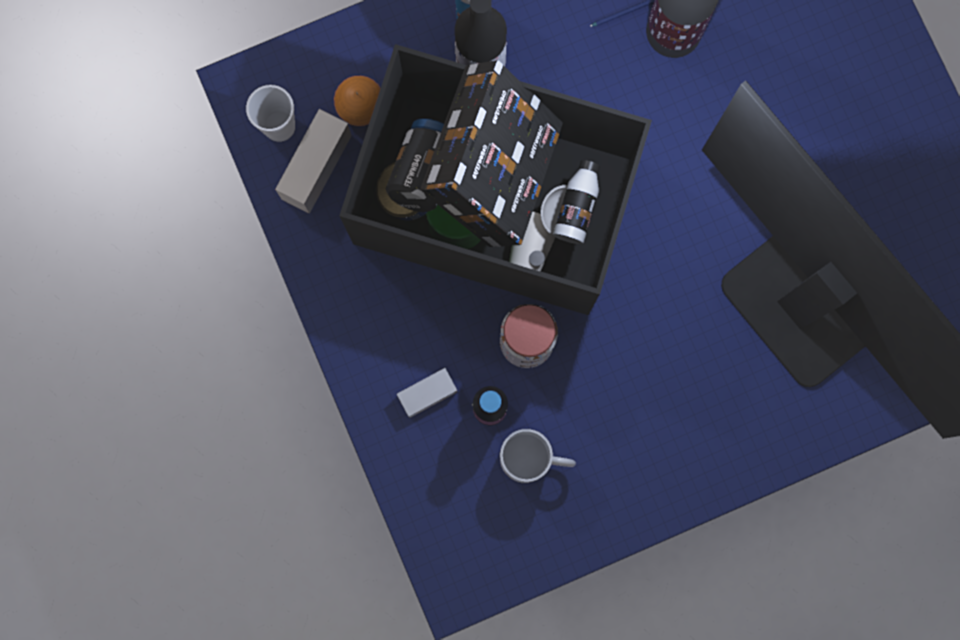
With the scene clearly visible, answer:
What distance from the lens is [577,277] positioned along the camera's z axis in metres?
2.262

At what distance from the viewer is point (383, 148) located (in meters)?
2.237

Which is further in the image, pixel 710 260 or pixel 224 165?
pixel 224 165

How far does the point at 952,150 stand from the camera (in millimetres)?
2290

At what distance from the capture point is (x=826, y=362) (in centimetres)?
223.7

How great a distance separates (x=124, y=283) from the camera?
9.812 ft

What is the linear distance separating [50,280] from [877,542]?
1.748 meters

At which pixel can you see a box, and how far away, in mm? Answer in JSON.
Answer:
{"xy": [492, 155], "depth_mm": 2030}

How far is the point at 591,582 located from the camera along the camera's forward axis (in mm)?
2911

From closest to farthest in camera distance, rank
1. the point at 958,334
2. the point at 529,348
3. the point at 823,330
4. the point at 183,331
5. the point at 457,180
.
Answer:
the point at 958,334 < the point at 457,180 < the point at 529,348 < the point at 823,330 < the point at 183,331

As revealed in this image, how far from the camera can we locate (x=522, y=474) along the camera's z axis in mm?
2222

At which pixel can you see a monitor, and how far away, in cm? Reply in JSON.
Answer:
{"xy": [834, 269], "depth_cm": 198.2}

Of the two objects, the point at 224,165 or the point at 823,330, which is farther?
the point at 224,165

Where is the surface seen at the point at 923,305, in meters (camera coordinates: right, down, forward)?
(0.543, -0.018, 1.798)

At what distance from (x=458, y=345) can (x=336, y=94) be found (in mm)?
428

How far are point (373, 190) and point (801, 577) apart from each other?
125.1cm

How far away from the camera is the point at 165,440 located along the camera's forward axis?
2.949m

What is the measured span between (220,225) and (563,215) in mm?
1078

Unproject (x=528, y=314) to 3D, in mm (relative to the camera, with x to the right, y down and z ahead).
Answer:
(70, -8, 2115)
